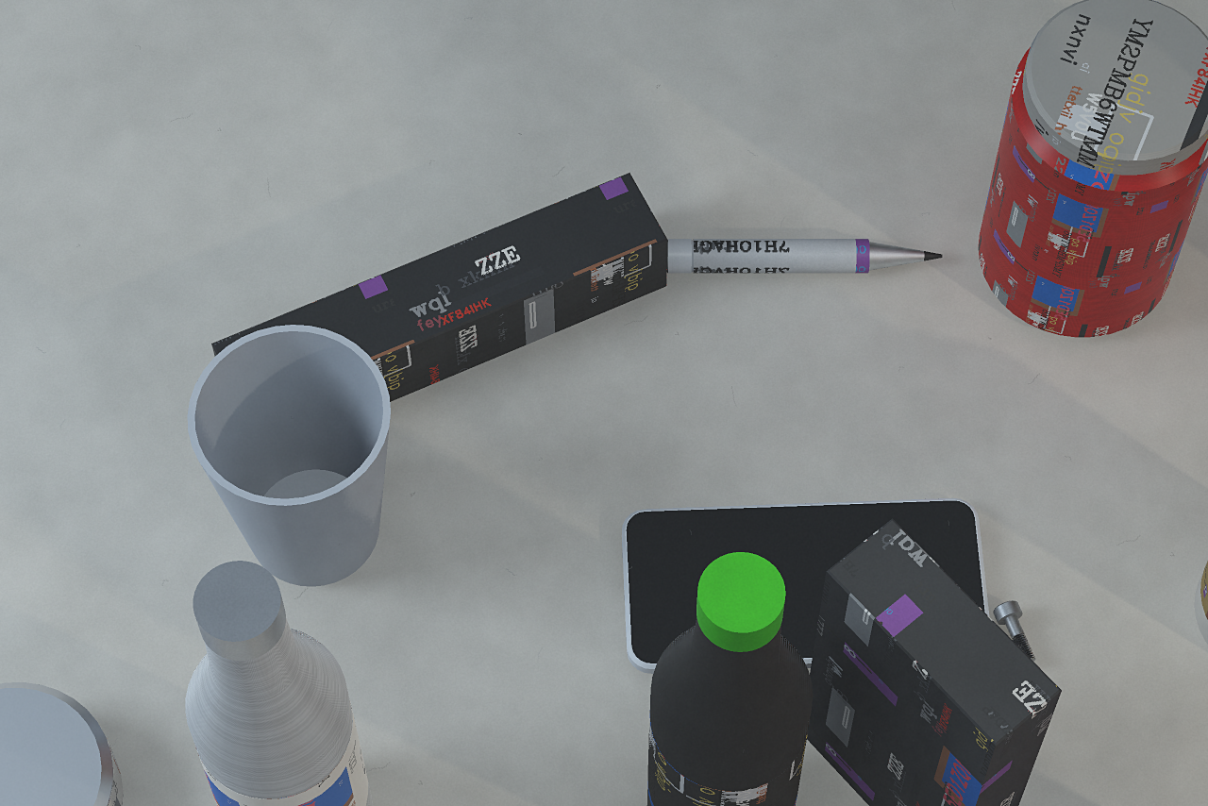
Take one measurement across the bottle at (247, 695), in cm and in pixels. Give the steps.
Physical span ~ 5.9 cm
Opposite edges: (185, 709), (342, 674)
Span in the image = sqrt((342 - 185)**2 + (709 - 674)**2) = 161 px
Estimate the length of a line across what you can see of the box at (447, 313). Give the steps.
Physical span ~ 5.4 cm
Opposite edges: (424, 257), (469, 367)
Span in the image = sqrt((469 - 424)**2 + (367 - 257)**2) = 119 px
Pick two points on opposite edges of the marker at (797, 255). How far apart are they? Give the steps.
Physical span ~ 12.4 cm
Opposite edges: (667, 255), (941, 255)
Span in the image = 941 - 667 = 274 px
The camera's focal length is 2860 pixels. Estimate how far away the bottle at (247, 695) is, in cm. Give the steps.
Depth = focal length * physical span / span in the image = 2860 * 5.9 / 161 = 104.8 cm
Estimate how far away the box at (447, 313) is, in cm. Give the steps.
Depth = focal length * physical span / span in the image = 2860 * 5.4 / 119 = 129.8 cm
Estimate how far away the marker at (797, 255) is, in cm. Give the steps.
Depth = focal length * physical span / span in the image = 2860 * 12.4 / 274 = 129.4 cm
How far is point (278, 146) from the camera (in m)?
1.33
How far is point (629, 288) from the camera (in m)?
1.28
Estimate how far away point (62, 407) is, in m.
1.27
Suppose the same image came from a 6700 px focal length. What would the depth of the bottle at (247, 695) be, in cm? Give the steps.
Depth = focal length * physical span / span in the image = 6700 * 5.9 / 161 = 245.5 cm
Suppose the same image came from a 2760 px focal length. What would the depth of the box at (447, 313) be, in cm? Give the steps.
Depth = focal length * physical span / span in the image = 2760 * 5.4 / 119 = 125.2 cm
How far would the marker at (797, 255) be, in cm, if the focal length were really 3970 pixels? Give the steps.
Depth = focal length * physical span / span in the image = 3970 * 12.4 / 274 = 179.7 cm
